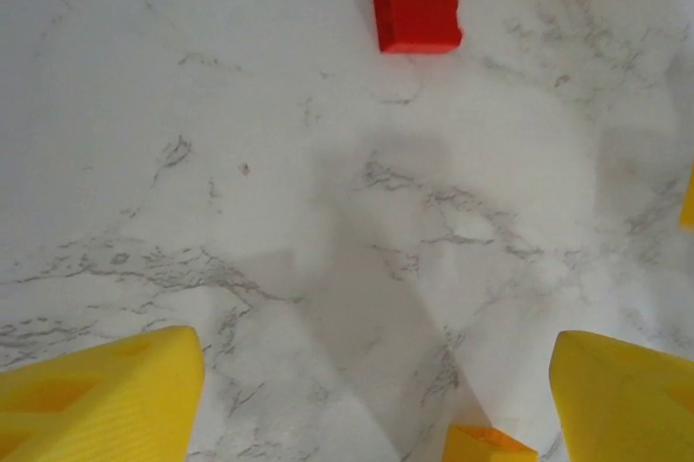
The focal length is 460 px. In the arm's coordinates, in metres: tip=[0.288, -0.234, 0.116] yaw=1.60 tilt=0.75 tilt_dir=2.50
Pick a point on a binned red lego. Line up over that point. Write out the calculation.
Binned red lego: pixel (414, 8)
Going straight down, the gripper lands at: (248, 291)
Error right in the image ≈ 0.068 m
Error up in the image ≈ 0.129 m
Image right, in the arm's axes = (cos(yaw), sin(yaw)) = (cos(1.60), sin(1.60)) = (-0.029, 1.000)
Image up, in the arm's axes = (-sin(yaw), cos(yaw)) = (-1.000, -0.029)
Move = error right * image right + error up * image up = 0.068 * (-0.029, 1.000) + 0.129 * (-1.000, -0.029) = (-0.131, 0.064) m
Goal = tip + move = (0.288, -0.234) + (-0.131, 0.064) = (0.157, -0.170) m
Length of the move = sqrt((-0.131)^2 + 0.064^2) = 0.146 m
Lined up before moving (within 0.02 m)? 0.146 >= 0.02, so no
